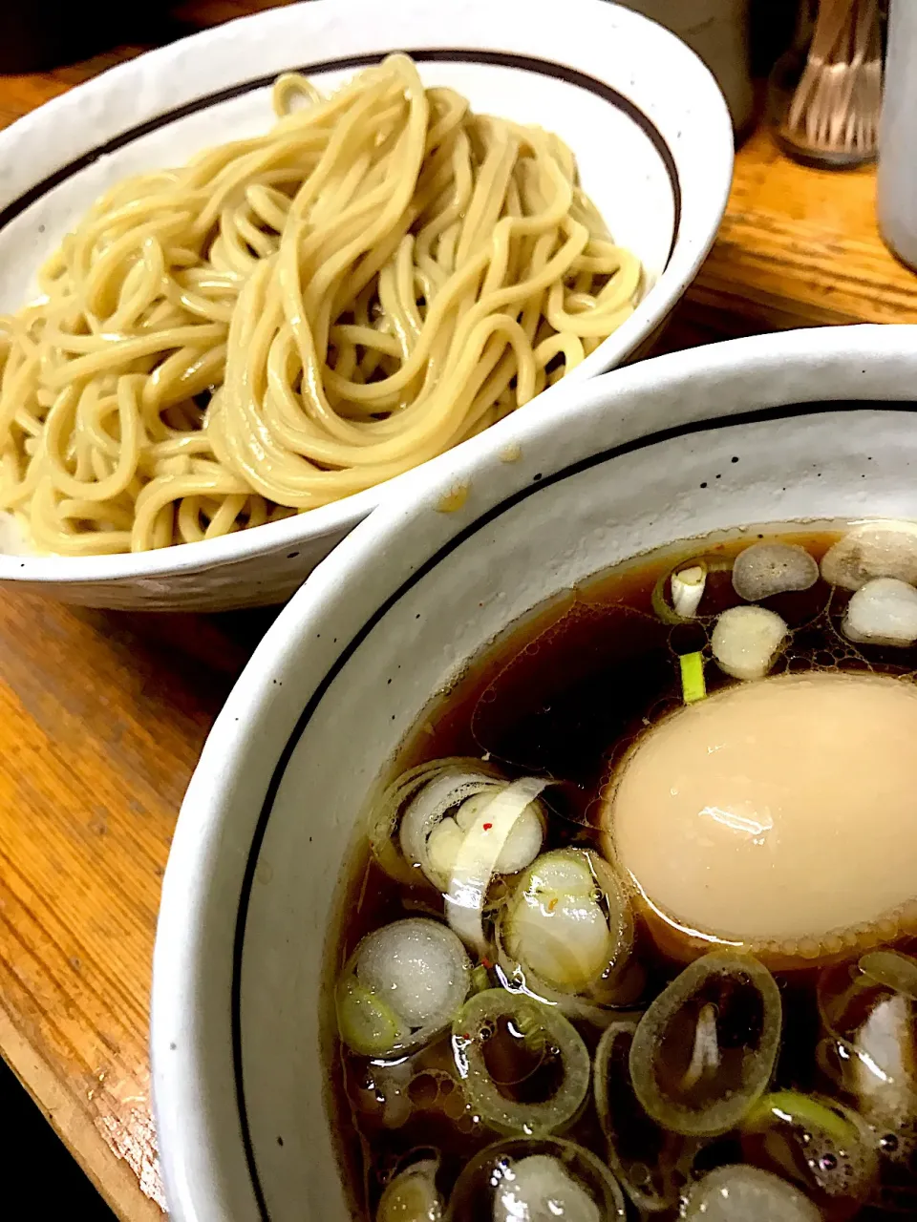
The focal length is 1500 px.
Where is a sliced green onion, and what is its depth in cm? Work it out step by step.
Pixel: (637, 1131)
Opposite edges: (603, 1031), (667, 1210)
Span in the image = sqrt((667 - 603)^2 + (1210 - 1031)^2) = 190 px
Real span ≈ 2.3 cm
Distance = focal length * real span / span in the image = 1500 * 2.3 / 190 = 18.2 cm
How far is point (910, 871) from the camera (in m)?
0.193
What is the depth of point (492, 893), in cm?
20.0
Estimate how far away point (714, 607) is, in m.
0.228
